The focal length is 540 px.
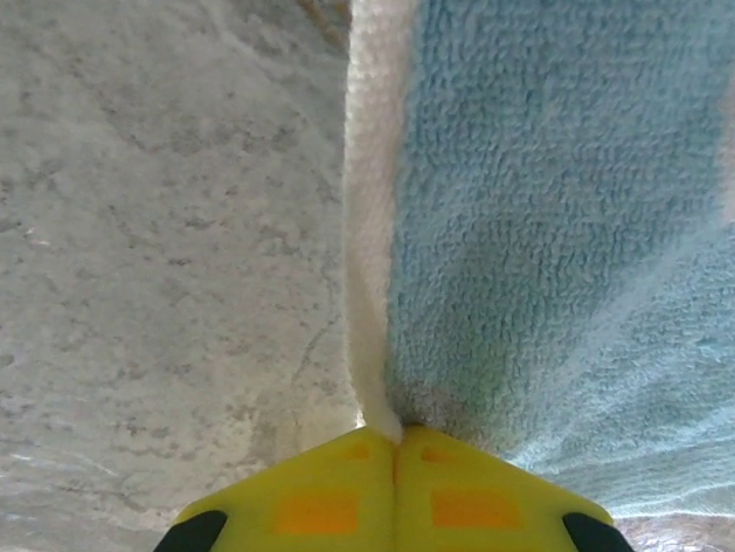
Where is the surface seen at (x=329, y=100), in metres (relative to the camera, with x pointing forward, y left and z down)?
(0.065, 0.005, -0.021)

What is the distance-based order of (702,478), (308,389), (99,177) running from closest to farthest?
(99,177) → (308,389) → (702,478)

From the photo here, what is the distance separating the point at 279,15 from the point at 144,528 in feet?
0.277

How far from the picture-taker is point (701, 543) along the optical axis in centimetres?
13.6

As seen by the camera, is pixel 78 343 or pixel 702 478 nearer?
pixel 78 343

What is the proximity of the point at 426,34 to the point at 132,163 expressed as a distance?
38 mm

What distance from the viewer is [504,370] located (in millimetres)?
90

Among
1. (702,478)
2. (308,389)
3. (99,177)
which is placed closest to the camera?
(99,177)

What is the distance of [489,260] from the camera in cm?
8.0

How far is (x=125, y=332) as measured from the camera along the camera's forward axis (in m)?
0.075

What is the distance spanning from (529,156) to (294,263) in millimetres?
35

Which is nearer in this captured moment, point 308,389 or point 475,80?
point 475,80

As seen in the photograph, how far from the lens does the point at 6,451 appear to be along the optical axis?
80 millimetres

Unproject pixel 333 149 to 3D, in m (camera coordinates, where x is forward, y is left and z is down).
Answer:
(0.068, 0.004, -0.016)

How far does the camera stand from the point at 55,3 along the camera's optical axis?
0.181 feet

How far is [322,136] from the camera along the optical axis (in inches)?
2.64

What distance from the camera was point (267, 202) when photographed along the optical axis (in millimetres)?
70

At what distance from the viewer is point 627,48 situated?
66 mm

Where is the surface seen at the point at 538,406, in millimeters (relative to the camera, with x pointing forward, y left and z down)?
(96, -31, 23)

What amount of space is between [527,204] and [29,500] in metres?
0.088

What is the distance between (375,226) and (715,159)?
2.01 inches

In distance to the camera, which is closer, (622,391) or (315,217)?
(315,217)
